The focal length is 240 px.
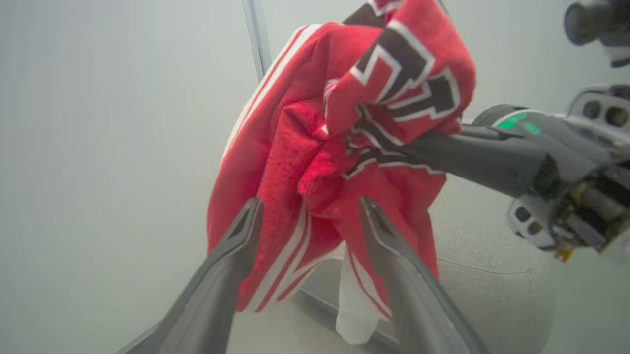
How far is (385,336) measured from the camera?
0.446 metres

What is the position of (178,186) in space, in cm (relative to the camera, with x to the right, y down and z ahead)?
(-34.2, 4.1, 61.7)

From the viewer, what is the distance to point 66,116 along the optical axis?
43.7 cm

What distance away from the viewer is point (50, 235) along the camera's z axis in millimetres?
436

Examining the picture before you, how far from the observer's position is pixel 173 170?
60.2cm

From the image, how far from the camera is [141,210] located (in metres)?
0.556

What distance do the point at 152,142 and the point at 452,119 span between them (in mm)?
632

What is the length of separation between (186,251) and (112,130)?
0.350 meters

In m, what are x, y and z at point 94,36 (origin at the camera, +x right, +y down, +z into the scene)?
(-0.429, -0.265, 0.455)

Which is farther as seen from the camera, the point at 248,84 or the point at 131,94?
the point at 248,84

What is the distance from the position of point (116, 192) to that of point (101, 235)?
9.4cm

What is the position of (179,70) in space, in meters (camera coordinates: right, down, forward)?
(-0.326, -0.245, 0.588)

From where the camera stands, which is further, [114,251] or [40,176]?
[114,251]

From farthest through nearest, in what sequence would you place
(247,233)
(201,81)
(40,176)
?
1. (201,81)
2. (40,176)
3. (247,233)

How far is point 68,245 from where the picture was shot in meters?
0.459

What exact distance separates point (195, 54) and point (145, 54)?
11.7cm

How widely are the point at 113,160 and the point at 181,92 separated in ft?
0.715

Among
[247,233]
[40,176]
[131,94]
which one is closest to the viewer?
[247,233]

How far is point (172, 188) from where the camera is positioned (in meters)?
0.604

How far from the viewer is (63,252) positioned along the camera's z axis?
45.4 cm

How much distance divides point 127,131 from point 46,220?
0.724 ft

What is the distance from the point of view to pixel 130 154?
528 millimetres

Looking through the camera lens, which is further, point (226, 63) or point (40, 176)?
point (226, 63)
